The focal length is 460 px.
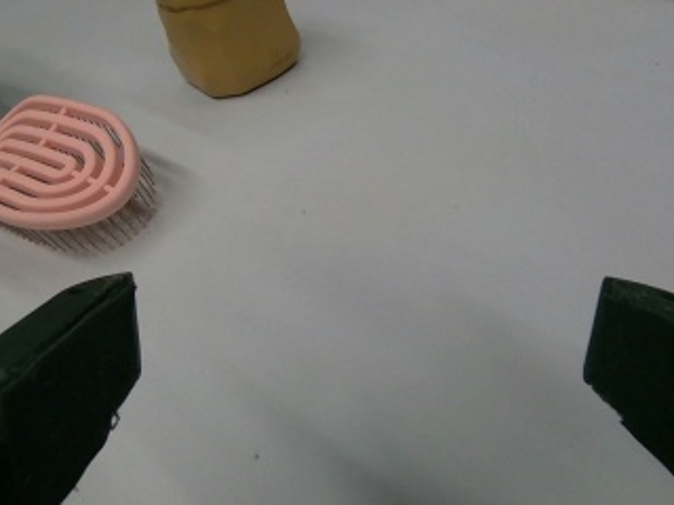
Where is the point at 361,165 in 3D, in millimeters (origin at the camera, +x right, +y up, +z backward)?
(12, 45, -236)

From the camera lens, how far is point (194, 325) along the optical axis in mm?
184

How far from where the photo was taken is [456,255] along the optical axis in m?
0.19

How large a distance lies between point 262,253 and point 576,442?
0.14 meters

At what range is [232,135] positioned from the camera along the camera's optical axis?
26.7 centimetres

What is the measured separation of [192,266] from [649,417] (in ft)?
0.57

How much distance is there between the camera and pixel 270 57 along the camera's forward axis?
0.950ft

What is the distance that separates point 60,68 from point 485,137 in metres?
0.34

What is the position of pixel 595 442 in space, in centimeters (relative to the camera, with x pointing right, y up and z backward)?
(7.6, -5.7, -13.9)

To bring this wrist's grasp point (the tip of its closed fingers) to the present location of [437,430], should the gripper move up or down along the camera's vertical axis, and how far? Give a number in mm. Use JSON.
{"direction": "down", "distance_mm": 50}

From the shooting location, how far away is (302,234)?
0.21m

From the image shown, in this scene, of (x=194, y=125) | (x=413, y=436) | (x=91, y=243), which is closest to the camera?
(x=413, y=436)

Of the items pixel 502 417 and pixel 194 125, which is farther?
pixel 194 125

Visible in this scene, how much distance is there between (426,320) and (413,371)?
0.83 inches

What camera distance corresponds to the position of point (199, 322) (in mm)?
184

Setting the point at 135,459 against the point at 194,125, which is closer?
the point at 135,459

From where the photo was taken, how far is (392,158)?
236 mm

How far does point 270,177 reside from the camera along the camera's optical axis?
23.8 cm

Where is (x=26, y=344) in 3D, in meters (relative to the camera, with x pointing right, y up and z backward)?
(-0.043, -0.013, -0.060)

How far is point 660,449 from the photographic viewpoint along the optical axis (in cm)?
7.7

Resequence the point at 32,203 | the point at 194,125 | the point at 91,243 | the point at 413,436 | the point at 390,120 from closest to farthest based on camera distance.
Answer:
the point at 413,436
the point at 32,203
the point at 91,243
the point at 390,120
the point at 194,125

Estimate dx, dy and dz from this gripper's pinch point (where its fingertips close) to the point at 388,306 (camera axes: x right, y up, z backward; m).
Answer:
(0.016, -0.014, -0.066)

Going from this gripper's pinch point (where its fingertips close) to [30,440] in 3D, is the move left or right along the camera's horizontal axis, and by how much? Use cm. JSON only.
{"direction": "left", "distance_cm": 4.2}

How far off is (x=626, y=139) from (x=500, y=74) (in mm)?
84

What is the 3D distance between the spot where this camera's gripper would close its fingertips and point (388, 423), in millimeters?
63

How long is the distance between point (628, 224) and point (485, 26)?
19.4 cm

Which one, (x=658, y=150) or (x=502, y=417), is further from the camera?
(x=658, y=150)
